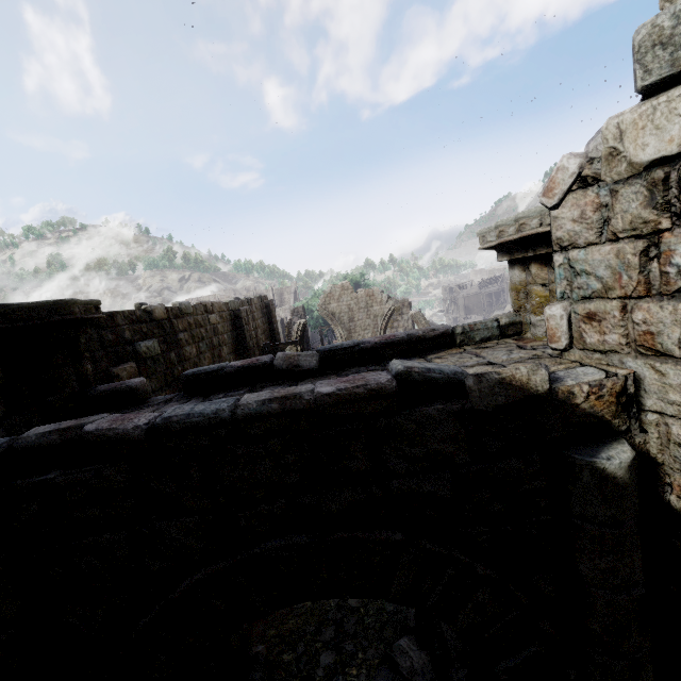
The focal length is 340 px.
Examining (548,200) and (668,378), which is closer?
(668,378)

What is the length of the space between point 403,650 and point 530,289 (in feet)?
17.9

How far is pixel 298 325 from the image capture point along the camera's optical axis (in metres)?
24.2

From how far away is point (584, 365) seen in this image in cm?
272

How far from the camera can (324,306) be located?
24.2 m

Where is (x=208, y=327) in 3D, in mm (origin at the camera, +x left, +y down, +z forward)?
(4477, -450, 11508)

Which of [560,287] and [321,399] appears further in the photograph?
[560,287]

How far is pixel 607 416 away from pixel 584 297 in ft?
3.05

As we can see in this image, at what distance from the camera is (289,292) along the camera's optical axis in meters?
75.1

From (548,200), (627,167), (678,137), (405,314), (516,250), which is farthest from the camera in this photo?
(405,314)

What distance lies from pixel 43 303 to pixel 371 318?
21338 millimetres

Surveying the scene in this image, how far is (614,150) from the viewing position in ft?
7.45

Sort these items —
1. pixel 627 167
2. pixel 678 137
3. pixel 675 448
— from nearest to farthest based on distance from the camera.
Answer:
1. pixel 678 137
2. pixel 627 167
3. pixel 675 448

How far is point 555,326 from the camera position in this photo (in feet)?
9.58

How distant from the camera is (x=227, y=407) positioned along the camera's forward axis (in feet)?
7.80

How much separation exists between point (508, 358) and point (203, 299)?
226 ft

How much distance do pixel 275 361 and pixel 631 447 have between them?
335cm

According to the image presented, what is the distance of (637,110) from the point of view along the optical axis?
2.12 meters

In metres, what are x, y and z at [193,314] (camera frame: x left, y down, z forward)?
(4.60, -0.81, 10.63)

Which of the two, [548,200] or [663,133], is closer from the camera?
[663,133]

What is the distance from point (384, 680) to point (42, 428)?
570 centimetres

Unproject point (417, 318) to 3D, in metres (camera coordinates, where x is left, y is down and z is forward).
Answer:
(-5.44, -1.54, 24.00)

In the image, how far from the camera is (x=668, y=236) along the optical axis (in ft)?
7.10
